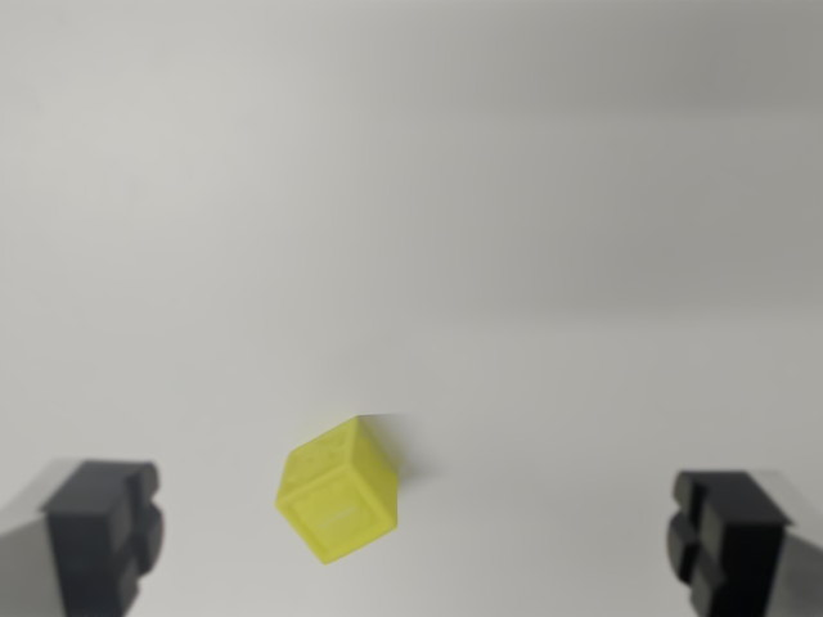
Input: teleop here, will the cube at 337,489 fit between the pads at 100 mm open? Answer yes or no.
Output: Yes.
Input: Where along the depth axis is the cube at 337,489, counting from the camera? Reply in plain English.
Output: The camera is separated from the cube at 337,489 by 38.7 cm.
